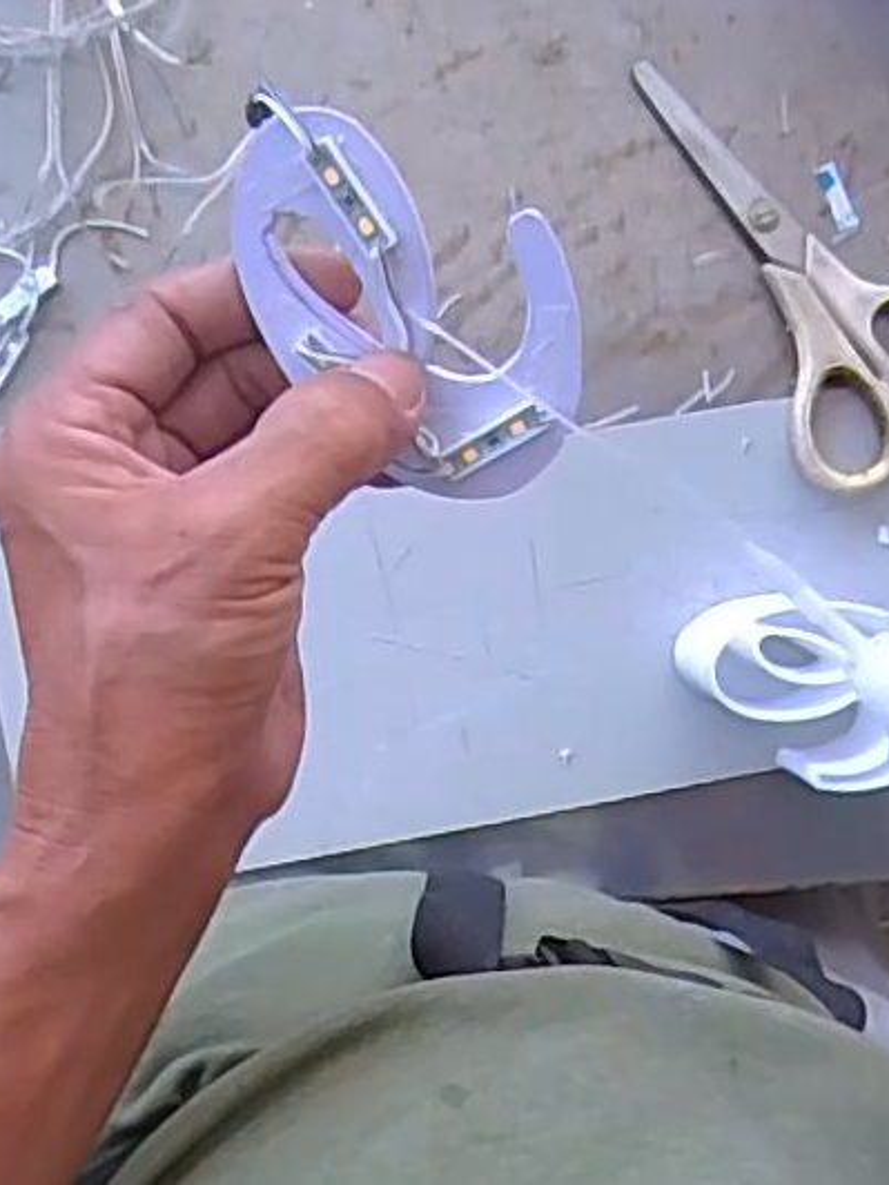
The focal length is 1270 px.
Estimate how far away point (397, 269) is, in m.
0.28
